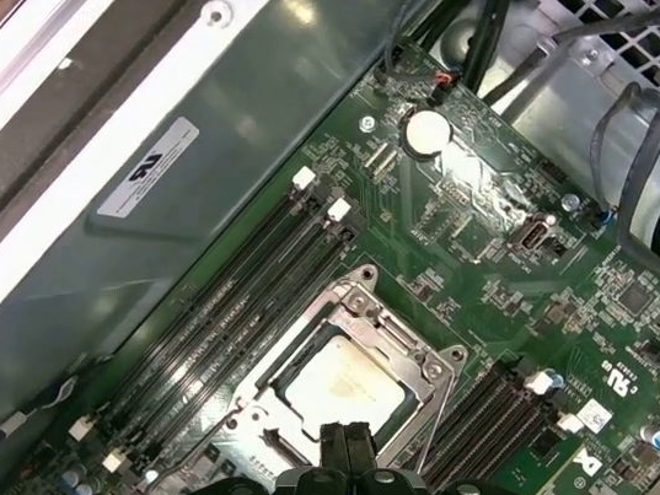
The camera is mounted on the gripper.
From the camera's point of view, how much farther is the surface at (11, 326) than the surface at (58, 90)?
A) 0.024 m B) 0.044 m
B
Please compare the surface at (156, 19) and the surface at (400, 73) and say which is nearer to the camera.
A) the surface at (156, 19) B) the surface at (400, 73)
A
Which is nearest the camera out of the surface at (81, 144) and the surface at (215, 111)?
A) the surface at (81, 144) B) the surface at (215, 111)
A
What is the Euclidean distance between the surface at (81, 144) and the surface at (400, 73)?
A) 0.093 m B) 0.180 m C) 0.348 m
B
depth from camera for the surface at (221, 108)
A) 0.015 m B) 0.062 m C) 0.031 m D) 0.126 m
D
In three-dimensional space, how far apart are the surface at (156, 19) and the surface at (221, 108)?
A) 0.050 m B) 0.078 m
A
